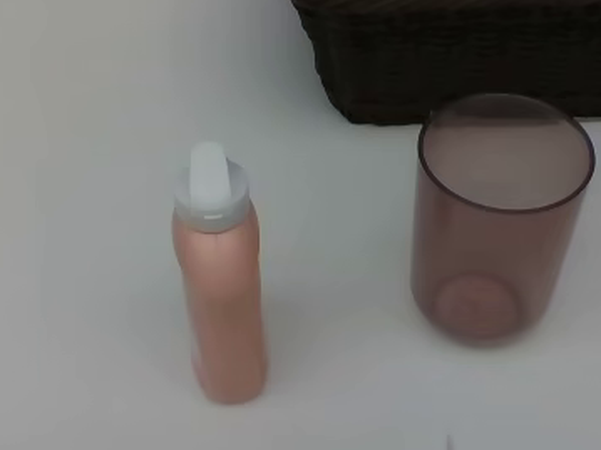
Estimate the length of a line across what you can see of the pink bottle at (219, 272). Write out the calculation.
Physical size: about 2.9 cm
Opposite edges: (184, 275), (259, 270)
Apparent size = sqrt((259 - 184)^2 + (275 - 270)^2) = 75 px
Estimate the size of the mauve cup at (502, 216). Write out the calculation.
Physical size: about 10.6 cm
Opposite edges: (495, 340), (509, 96)
Apparent size = sqrt((509 - 495)^2 + (340 - 96)^2) = 244 px
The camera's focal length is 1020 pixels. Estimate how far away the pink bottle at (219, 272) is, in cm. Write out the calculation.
Depth = focal length * physical size / apparent size = 1020 * 2.9 / 75 = 39.4 cm
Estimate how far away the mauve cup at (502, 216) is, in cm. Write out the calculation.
Depth = focal length * physical size / apparent size = 1020 * 10.6 / 244 = 44.3 cm
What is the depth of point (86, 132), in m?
0.553
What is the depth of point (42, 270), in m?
0.490
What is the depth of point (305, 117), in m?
0.562
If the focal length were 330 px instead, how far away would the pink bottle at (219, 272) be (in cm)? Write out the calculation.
Depth = focal length * physical size / apparent size = 330 * 2.9 / 75 = 12.8 cm
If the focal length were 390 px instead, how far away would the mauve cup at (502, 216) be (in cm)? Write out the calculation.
Depth = focal length * physical size / apparent size = 390 * 10.6 / 244 = 16.9 cm
